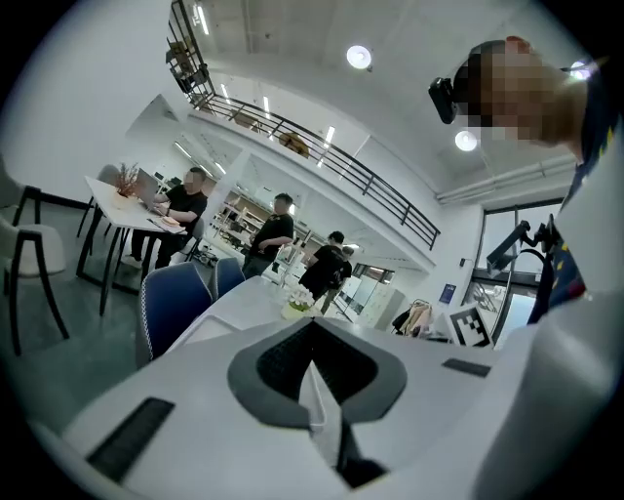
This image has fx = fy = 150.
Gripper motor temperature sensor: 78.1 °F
Question: How far back from the lens is the spot at pixel (374,147)? Answer in m.
Answer: about 3.41 meters

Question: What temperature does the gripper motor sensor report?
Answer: The gripper motor sensor reports a temperature of 78.1 °F.

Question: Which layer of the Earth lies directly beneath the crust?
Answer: The mantle lies directly beneath the Earth's crust.

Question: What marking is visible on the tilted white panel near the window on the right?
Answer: A black-and-white square pattern

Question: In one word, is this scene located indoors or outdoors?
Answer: Indoors

Question: From where this photo was taken, how far away is the table at (243,298)? Answer in m.
Answer: about 0.70 meters

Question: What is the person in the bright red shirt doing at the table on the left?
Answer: The person seated at the table on the left is wearing a black shirt, not a bright red one, and appears to be using a laptop.

Question: Now find how far the spot at pixel (423,171) is from the table at (243,298). Answer in m.
Answer: about 5.32 meters

